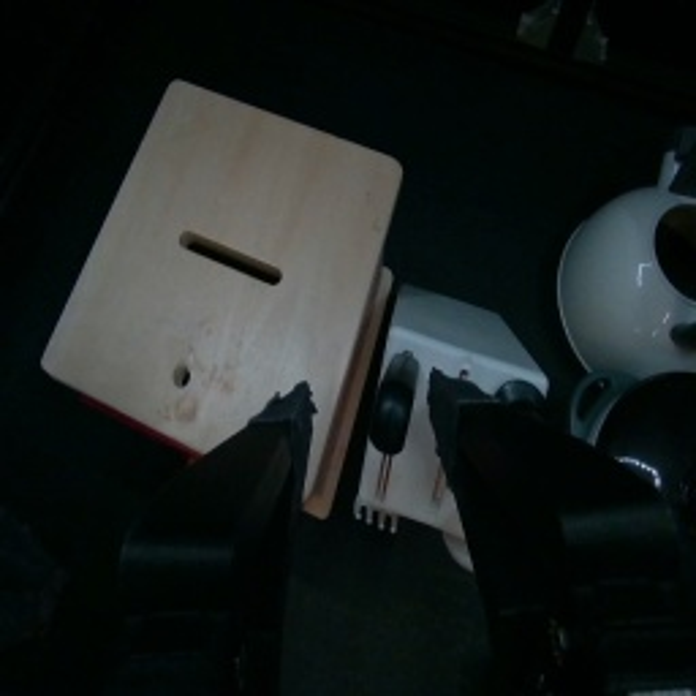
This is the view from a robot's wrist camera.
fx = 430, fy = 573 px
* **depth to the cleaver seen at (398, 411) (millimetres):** 142
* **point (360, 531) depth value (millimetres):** 304
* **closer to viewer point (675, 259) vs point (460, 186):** point (675, 259)
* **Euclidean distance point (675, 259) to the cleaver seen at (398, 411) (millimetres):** 284
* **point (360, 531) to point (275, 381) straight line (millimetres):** 130
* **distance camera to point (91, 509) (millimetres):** 312
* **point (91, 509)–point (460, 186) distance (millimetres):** 353
